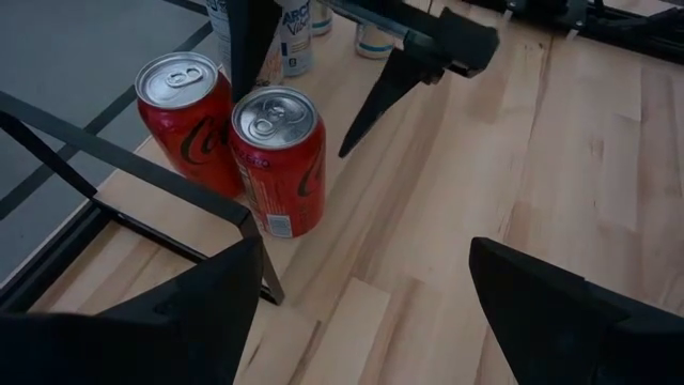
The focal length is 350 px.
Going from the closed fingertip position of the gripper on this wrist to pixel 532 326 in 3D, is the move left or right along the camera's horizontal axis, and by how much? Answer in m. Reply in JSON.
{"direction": "right", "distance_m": 0.035}

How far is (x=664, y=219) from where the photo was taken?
39.7cm

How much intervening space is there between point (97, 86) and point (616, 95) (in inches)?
77.30

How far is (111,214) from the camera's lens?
341mm

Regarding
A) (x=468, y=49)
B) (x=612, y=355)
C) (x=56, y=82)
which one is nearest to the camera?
(x=612, y=355)

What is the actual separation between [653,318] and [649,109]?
1.945 ft

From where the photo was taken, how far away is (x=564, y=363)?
2.87 inches

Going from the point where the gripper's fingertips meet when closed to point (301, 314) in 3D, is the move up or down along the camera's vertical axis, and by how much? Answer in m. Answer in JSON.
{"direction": "down", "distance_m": 0.091}

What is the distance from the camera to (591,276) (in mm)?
357

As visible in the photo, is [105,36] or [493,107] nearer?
[493,107]

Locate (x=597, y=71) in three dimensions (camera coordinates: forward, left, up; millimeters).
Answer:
(529, -392, 193)

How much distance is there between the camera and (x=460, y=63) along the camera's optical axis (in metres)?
0.175

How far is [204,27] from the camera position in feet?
6.266

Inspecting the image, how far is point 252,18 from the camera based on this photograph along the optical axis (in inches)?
7.91

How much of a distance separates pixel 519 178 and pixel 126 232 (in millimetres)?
443

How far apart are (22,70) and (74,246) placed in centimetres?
194.0

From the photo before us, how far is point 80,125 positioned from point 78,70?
388 millimetres

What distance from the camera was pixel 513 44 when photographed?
55.0 cm

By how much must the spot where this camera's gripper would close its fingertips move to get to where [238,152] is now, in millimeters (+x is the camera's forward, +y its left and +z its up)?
(105, 76, 46)

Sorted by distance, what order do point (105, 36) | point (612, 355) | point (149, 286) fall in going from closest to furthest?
point (612, 355) → point (149, 286) → point (105, 36)

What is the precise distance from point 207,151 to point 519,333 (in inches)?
9.08

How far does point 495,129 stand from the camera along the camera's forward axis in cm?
45.4

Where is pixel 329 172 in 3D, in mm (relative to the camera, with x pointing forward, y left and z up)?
(350, 15, 23)

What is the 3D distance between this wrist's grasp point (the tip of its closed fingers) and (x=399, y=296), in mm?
242

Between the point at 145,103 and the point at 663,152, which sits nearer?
the point at 145,103

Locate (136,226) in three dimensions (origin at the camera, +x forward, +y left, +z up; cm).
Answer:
(35.1, 21.2, -3.1)

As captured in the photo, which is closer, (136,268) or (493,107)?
(136,268)
